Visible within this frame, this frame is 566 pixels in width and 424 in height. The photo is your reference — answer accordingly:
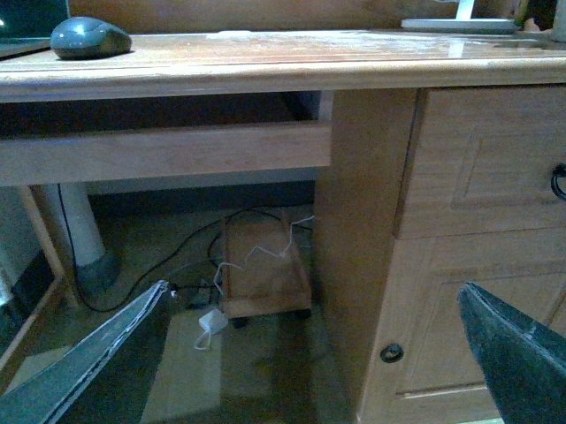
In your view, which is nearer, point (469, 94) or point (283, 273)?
point (469, 94)

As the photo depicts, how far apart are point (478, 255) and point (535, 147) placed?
0.167 meters

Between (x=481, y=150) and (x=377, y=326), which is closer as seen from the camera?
(x=481, y=150)

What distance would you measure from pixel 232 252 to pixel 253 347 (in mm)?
351

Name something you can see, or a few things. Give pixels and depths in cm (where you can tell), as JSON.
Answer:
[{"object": "mouse", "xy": [91, 38], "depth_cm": 37.7}, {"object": "small wooden box", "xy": [263, 268]}]

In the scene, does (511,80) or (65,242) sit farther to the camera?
(65,242)

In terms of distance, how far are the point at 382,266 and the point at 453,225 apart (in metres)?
0.119

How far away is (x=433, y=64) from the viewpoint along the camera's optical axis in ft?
1.137

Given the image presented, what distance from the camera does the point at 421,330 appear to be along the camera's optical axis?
585 mm

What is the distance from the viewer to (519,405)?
0.079 metres

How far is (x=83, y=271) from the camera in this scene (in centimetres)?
116.0

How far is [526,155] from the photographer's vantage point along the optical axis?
0.423 metres

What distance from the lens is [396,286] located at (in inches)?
20.69

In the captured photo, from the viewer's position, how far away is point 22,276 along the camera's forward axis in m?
0.999

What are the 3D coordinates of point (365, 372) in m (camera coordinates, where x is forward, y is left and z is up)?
(0.645, -0.152, -0.288)

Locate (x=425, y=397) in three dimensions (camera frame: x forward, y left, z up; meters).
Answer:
(0.679, -0.277, -0.352)

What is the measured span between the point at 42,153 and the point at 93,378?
0.334 metres

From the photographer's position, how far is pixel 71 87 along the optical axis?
31.6 centimetres
